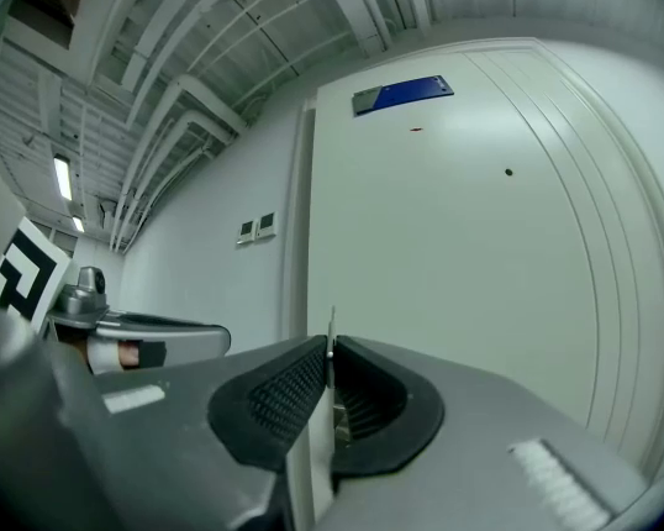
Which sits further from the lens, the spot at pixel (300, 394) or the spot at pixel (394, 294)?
The spot at pixel (394, 294)
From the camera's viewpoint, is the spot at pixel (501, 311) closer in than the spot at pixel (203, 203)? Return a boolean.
True
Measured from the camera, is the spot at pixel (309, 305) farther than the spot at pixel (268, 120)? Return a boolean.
False
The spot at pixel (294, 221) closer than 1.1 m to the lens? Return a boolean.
True
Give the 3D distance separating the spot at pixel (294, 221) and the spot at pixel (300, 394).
Roughly 0.481 m
